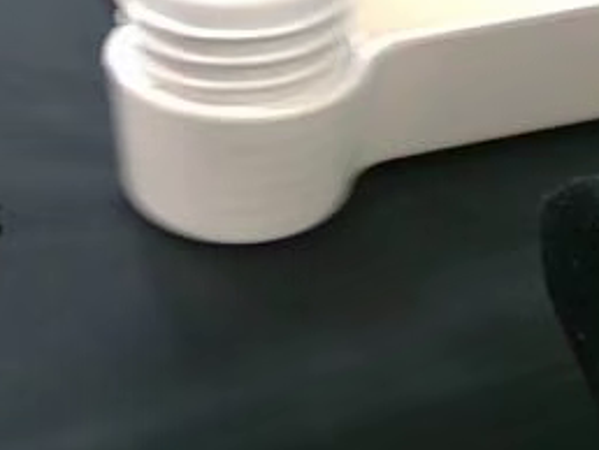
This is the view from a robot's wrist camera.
Operator: Is the distance from the camera to the spot at pixel x=237, y=253 greater than the distance to the spot at pixel x=31, y=89?
(A) No
(B) Yes
Robot: A
Operator: From the camera's point of view, is the spot at pixel x=70, y=24 or the spot at pixel x=367, y=272 farther away?
(A) the spot at pixel x=70, y=24
(B) the spot at pixel x=367, y=272
Robot: A
Operator: Determine the distance from the spot at pixel x=31, y=89 to the spot at pixel x=140, y=267.
(A) 0.136 m
(B) 0.356 m
(C) 0.220 m
(D) 0.084 m
Robot: D
Operator: Determine the distance from the spot at pixel x=367, y=272 to the spot at pixel x=458, y=295.
(A) 0.032 m
(B) 0.019 m
Robot: B
